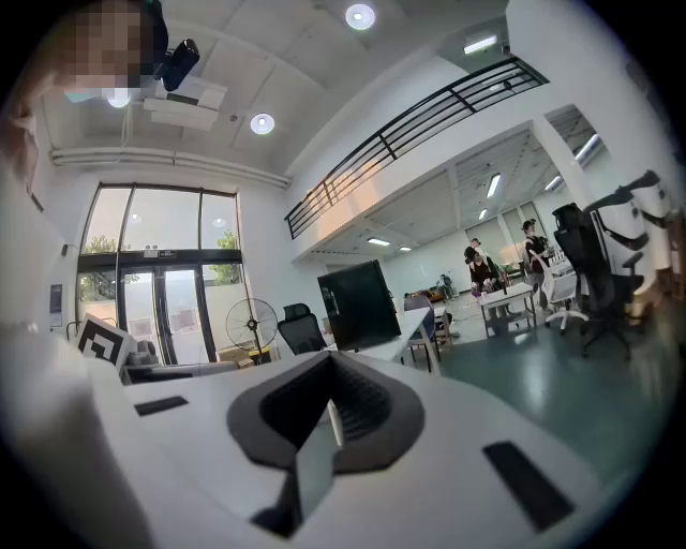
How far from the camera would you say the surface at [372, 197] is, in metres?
The camera is 2.51 metres from the surface at [372, 197].
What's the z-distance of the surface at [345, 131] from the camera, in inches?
I'd say 117 inches.
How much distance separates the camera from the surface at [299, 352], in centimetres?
The depth is 153 centimetres.
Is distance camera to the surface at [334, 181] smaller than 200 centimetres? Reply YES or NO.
NO
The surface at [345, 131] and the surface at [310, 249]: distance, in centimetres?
Around 287 centimetres, point to point.
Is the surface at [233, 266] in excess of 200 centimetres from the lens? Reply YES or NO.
YES
